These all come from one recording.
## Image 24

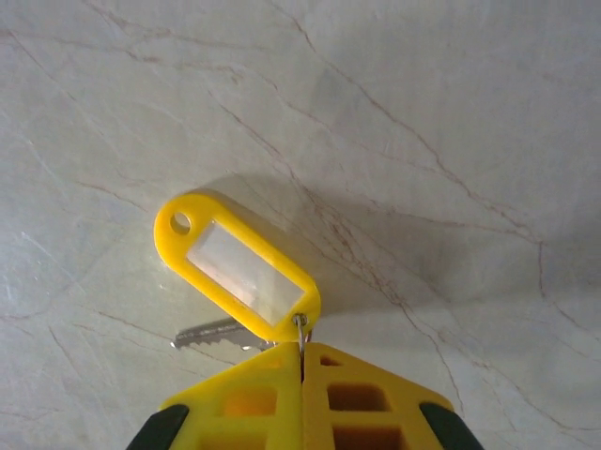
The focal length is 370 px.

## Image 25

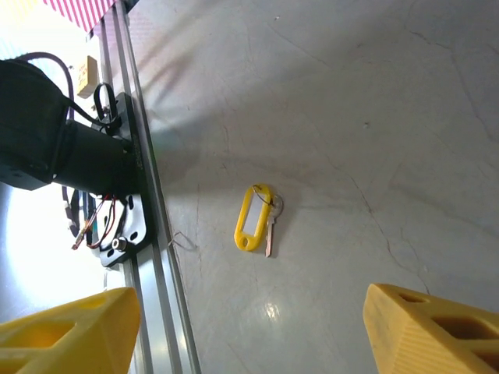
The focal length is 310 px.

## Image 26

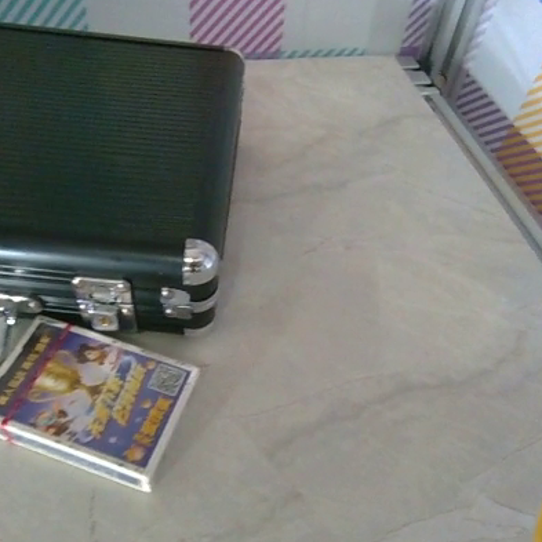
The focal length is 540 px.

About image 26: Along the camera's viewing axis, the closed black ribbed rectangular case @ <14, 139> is 28 cm out.
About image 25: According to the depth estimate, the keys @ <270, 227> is 21 cm from the camera.
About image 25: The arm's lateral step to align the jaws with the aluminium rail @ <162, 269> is 7 cm left.
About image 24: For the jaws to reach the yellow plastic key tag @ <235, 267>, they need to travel 2 cm left, 2 cm up and 2 cm forward.
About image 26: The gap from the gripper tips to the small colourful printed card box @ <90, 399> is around 17 cm.
